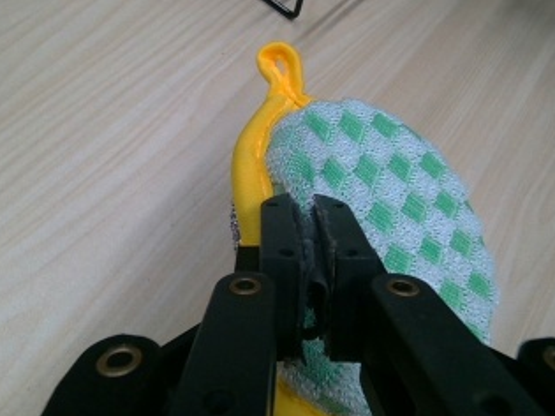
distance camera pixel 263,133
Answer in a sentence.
It's 0.134 m away.
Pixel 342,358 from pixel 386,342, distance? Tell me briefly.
About 0.018 m apart.
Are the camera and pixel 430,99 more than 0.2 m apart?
yes
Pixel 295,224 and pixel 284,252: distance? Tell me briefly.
approx 0.012 m
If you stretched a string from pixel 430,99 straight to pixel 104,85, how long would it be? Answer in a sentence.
I get 0.201 m.
